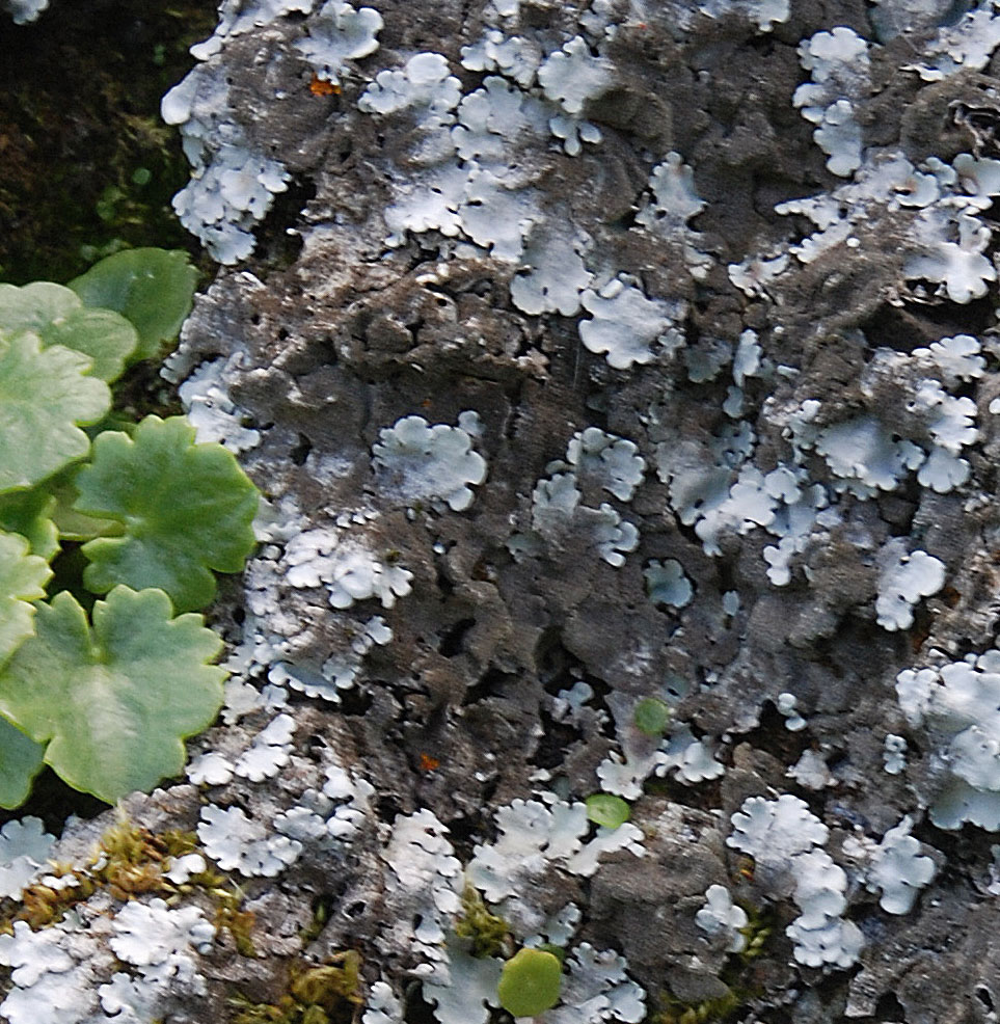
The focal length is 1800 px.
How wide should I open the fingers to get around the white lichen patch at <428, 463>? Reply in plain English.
Best guess: 0.017 meters.
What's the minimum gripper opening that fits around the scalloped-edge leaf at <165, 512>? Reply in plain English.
0.028 meters or so.
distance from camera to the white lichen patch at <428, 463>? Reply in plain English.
That's 0.268 meters.
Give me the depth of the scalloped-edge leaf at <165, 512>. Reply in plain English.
It's about 0.261 meters away.
